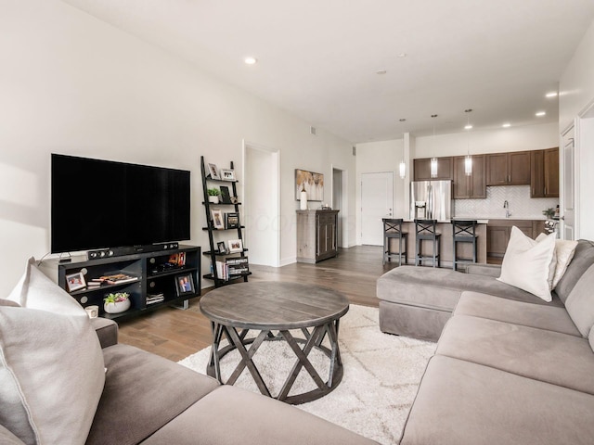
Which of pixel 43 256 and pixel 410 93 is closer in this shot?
pixel 43 256

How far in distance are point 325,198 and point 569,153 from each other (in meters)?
4.38

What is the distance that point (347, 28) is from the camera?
3307 millimetres

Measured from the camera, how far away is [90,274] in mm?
3041

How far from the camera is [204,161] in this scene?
425 centimetres

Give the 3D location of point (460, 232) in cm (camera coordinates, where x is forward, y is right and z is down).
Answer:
(569, 291, 17)

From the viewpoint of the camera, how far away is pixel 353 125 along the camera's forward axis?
7059 mm

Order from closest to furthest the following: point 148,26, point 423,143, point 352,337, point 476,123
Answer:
point 352,337, point 148,26, point 476,123, point 423,143

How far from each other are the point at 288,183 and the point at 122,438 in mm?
5382

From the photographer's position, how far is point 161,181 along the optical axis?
3.50 metres

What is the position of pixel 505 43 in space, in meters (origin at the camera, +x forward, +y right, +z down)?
(3.64, 2.36, -2.04)

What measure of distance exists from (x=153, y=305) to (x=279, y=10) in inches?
122

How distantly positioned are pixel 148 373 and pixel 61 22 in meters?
3.24

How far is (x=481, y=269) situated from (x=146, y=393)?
2.99 m

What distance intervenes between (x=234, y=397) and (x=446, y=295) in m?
1.93

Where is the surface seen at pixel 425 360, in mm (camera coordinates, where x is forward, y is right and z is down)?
(2232, 895, 960)

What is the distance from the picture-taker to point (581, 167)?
367 centimetres

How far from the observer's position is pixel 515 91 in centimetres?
513

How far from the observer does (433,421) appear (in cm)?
96

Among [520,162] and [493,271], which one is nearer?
[493,271]

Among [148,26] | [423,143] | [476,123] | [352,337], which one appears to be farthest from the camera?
[423,143]

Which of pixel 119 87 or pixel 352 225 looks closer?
pixel 119 87

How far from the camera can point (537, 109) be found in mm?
6051
